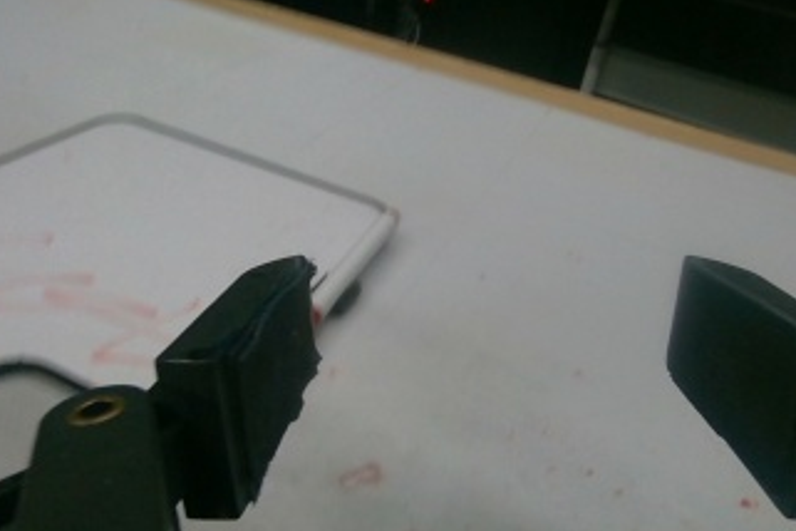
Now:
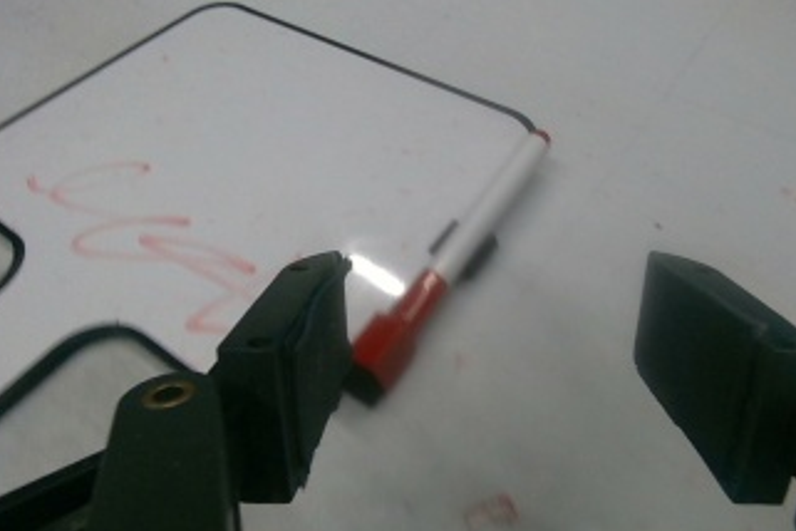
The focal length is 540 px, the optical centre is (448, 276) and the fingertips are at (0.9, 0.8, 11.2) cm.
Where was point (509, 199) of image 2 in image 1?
[369, 257]
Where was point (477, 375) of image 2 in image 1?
[349, 383]
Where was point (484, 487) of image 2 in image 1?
[358, 459]
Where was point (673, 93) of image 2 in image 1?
[489, 192]
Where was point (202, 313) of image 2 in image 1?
[106, 349]
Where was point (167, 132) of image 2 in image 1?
[70, 212]
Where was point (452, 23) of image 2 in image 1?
[322, 140]
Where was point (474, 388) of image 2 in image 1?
[348, 391]
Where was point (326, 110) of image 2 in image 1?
[218, 197]
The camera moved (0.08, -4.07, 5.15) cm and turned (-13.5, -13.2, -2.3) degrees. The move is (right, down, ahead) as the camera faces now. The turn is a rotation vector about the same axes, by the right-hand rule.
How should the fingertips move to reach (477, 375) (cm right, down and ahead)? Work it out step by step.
In image 1: (349, 383)
Lens distortion: small
Corrected for the turn = (349, 383) rotated by (13.5, 13.2, 2.3) degrees = (474, 252)
Disparity in y = 252 - 375 = -123 px
Pixels from centre = 252 - 276 = -24 px
Depth = (focal length · move down - pixels from centre · move ahead) / disparity = (540 · (-4.07) - (-24) · 5.15) / (-123) = (-2197.8 - (-123.6)) / (-123) = -2074.2 / (-123) = 16.9 cm
Right of the camera = (x - centre x) · depth / focal length = (477 - 448) · 16.9 / 540 = 0.9 cm
Down from the camera = (y - centre y) · depth / focal length = (375 - 276) · 16.9 / 540 = 3.1 cm
From the fingertips = (right, down, depth) - fingertips = (0.9, 3.1, 16.9) - (0.9, 0.8, 11.2) = (0.0, 2.3, 5.7) cm
Between the fingers? no
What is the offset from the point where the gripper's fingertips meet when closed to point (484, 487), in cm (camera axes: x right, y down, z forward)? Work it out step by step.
In image 1: (358, 459)
Lens distortion: small
Corrected for the turn = (358, 459) rotated by (13.5, 13.2, 2.3) degrees = (481, 322)
Disparity in y = 322 - 487 = -165 px
Pixels from centre = 322 - 276 = 46 px
Depth = (focal length · move down - pixels from centre · move ahead) / disparity = (540 · (-4.07) - 46 · 5.15) / (-165) = (-2197.8 - 236.9) / (-165) = -2434.7 / (-165) = 14.8 cm
Right of the camera = (x - centre x) · depth / focal length = (484 - 448) · 14.8 / 540 = 1.0 cm
Down from the camera = (y - centre y) · depth / focal length = (487 - 276) · 14.8 / 540 = 5.8 cm
From the fingertips = (right, down, depth) - fingertips = (1.0, 5.8, 14.8) - (0.9, 0.8, 11.2) = (0.1, 5.0, 3.6) cm
Between the fingers? no
